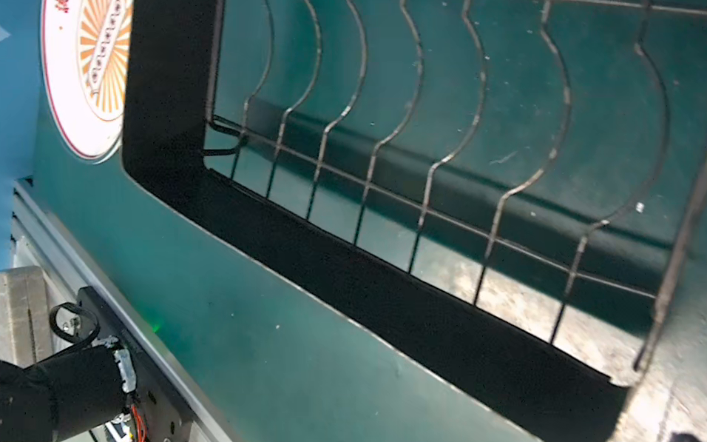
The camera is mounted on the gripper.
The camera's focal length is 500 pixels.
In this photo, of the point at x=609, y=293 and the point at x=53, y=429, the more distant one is the point at x=53, y=429.
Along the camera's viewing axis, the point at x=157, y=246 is 0.455 m out.
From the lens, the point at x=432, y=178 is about 0.243 m away.
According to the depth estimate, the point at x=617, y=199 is 0.184 m from the camera.
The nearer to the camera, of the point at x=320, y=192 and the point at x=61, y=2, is the point at x=320, y=192.
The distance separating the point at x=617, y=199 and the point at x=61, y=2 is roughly 0.528 m.
